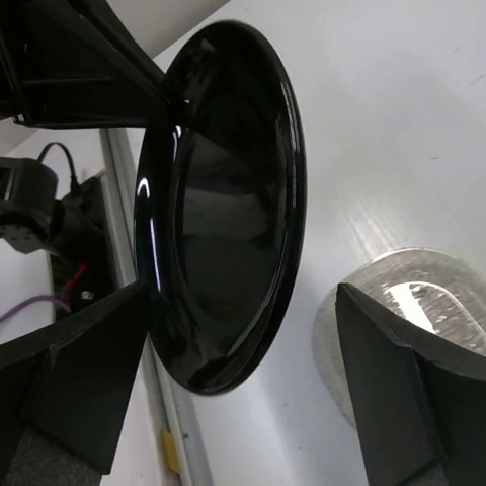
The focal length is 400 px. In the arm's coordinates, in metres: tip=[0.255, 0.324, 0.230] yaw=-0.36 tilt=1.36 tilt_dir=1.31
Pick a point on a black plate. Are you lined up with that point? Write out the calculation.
Black plate: pixel (222, 186)
Going straight down, the gripper lands at: (243, 292)
Error right in the picture ≈ -0.011 m
Error up in the picture ≈ 0.048 m
Picture right, in the arm's axes = (cos(yaw), sin(yaw)) = (cos(-0.36), sin(-0.36)) = (0.936, -0.352)
Picture up, in the arm's axes = (-sin(yaw), cos(yaw)) = (0.352, 0.936)
Move = error right * picture right + error up * picture up = -0.011 * (0.936, -0.352) + 0.048 * (0.352, 0.936) = (0.007, 0.049) m
Goal = tip + move = (0.255, 0.324) + (0.007, 0.049) = (0.262, 0.373) m
Distance to move = sqrt(0.007^2 + 0.049^2) = 0.049 m
Lined up (within 0.02 m)? 0.049 >= 0.02, so no
